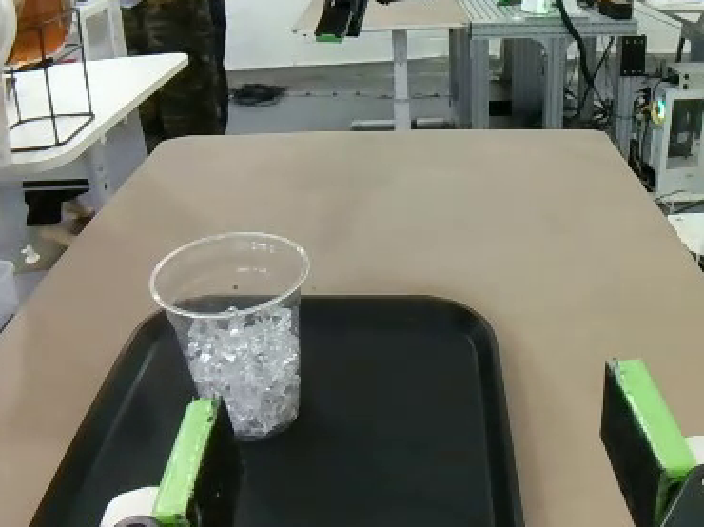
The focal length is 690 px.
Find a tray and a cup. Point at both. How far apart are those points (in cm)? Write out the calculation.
Tray: at (371, 468), depth ≈ 37.7 cm
Cup: at (233, 330), depth ≈ 35.7 cm
Gap in the image plane ≈ 11.4 cm
Depth gap = 37.7 − 35.7 = 2.0 cm
Straight-line distance = √(gap in the image plane² + depth gap²) = √(11.4² + 2.0²) = 11.6 cm
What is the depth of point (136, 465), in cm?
37.3
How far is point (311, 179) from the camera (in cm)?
75.6
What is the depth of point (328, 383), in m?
0.45
